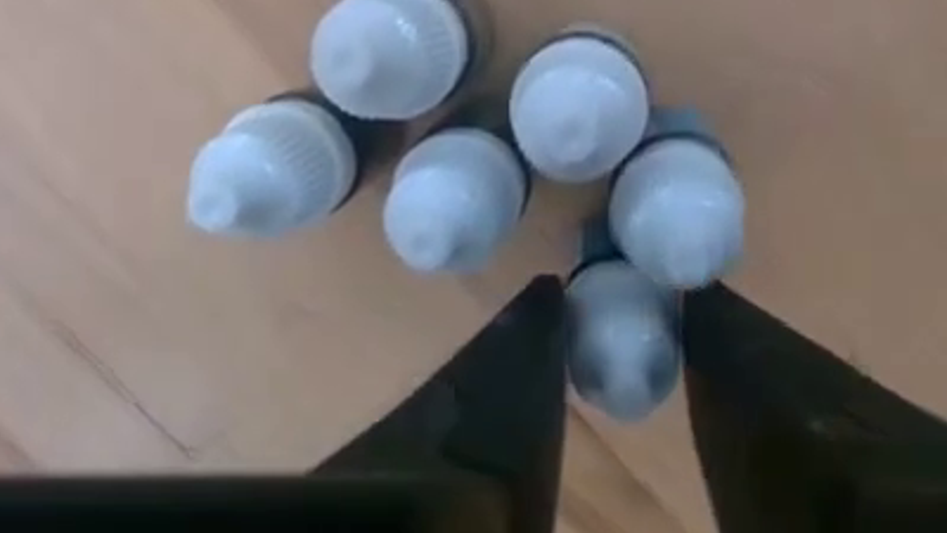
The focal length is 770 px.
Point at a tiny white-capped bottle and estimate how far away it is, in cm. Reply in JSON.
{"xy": [581, 81], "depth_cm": 9.0}
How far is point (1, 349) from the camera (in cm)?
14.6
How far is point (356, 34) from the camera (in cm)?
8.9
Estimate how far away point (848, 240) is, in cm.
13.3
